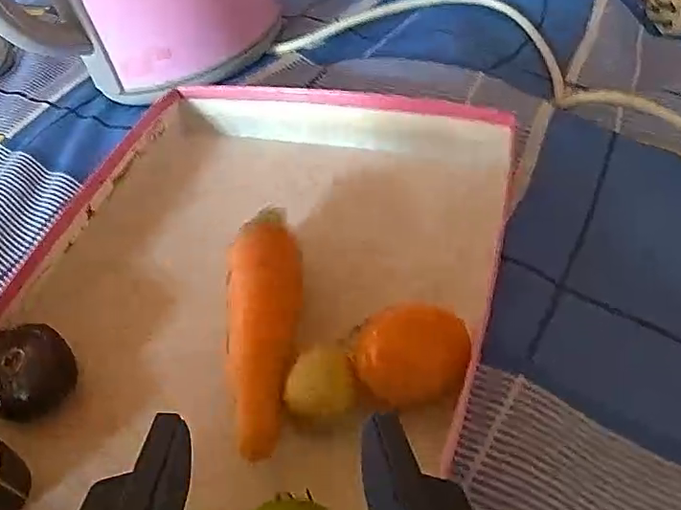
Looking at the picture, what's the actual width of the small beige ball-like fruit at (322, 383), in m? 0.022 m
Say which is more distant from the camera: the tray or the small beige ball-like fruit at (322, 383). The tray
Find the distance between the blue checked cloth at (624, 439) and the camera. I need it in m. 0.172 m
